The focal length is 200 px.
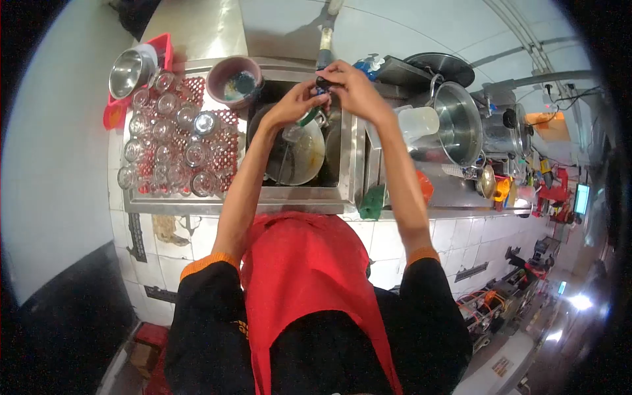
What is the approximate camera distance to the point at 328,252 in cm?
40.8

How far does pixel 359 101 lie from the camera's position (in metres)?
0.317

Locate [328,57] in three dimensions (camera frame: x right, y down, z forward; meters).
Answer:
(0.038, -0.321, 0.382)

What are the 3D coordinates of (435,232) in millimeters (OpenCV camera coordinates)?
(1412, 385, 1997)

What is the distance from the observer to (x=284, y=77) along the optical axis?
67.0 cm

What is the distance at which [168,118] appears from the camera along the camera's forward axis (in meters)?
0.472

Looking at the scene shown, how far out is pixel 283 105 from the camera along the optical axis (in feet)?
1.196

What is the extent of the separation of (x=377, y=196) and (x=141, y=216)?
6.078ft

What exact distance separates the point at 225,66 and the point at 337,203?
644mm

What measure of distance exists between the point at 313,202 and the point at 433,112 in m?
0.510

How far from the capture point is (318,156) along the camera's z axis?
0.941m

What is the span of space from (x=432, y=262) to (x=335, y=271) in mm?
196

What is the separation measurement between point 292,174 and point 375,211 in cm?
43.4

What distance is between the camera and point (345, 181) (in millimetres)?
770

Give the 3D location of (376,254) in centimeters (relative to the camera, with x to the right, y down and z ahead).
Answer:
(61.5, 53.4, 181.6)

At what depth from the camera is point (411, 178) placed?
35.1cm

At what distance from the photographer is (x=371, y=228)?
5.777 ft

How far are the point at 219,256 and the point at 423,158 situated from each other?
83.1 cm
